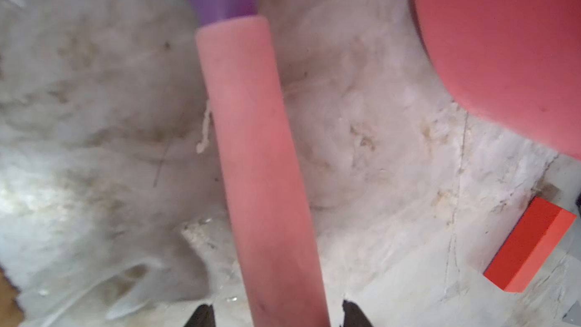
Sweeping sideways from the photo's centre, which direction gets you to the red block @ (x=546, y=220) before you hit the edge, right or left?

right

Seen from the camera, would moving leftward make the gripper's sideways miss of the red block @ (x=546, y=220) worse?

yes

